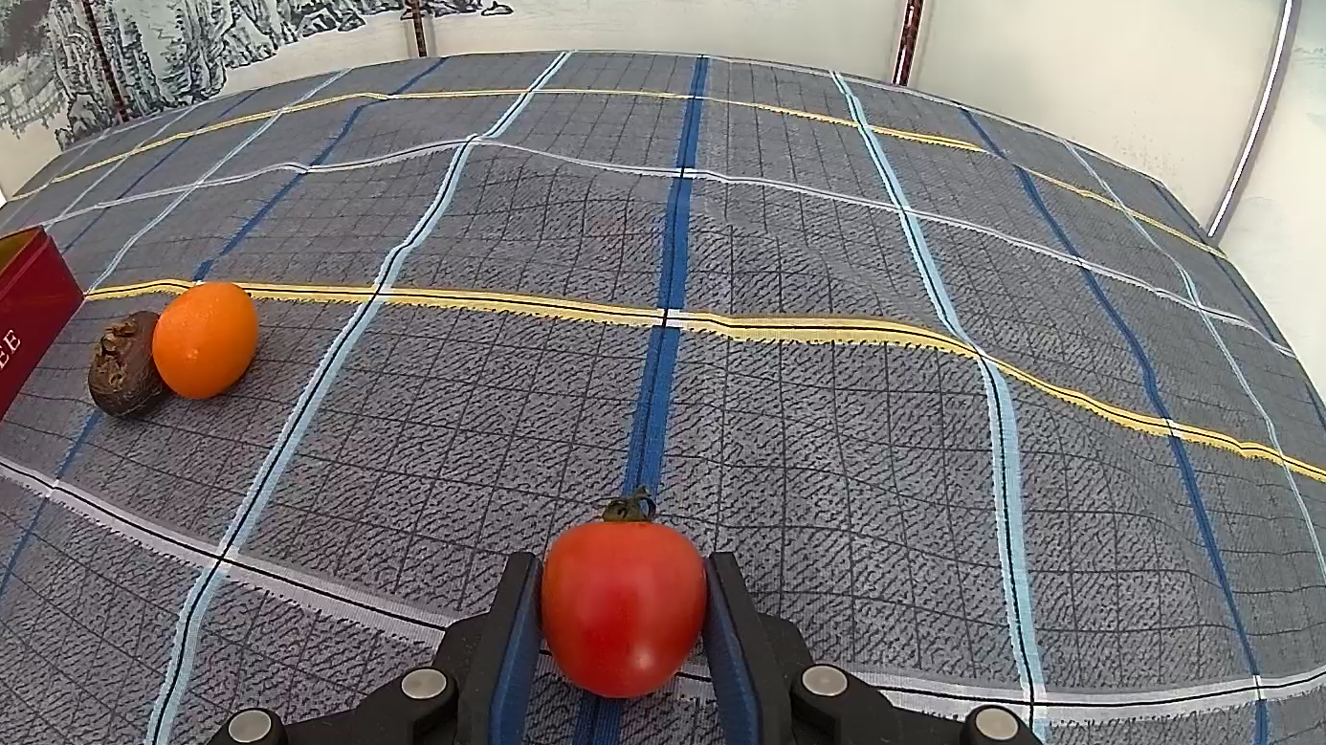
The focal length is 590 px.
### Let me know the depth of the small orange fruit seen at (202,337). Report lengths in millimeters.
149 mm

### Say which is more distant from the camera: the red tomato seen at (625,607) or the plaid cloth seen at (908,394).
the plaid cloth

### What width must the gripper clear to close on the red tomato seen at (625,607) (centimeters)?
3.3 cm

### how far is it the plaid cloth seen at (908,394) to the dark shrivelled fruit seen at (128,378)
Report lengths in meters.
0.253 m

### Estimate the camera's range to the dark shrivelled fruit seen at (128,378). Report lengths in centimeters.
15.0 cm

